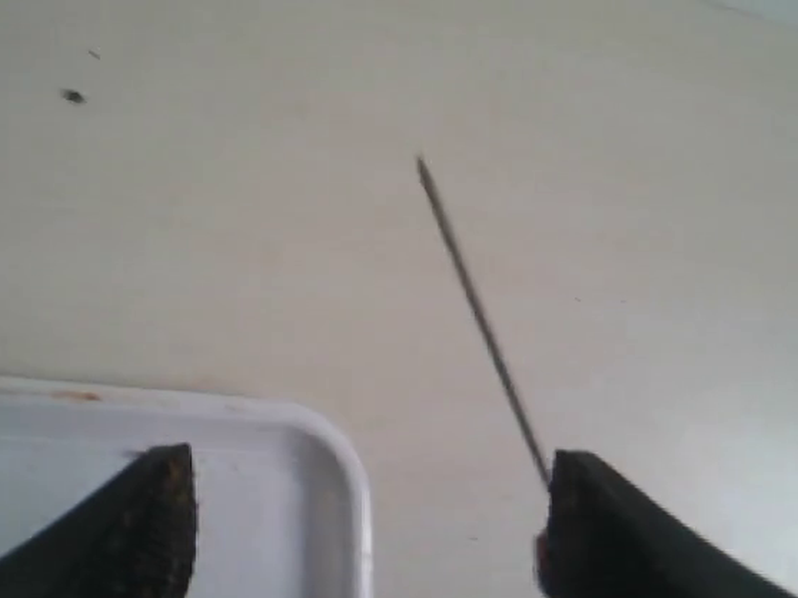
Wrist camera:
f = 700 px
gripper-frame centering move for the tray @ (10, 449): left: 10.6 centimeters, down: 3.7 centimeters
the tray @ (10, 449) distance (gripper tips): 13.6 centimeters
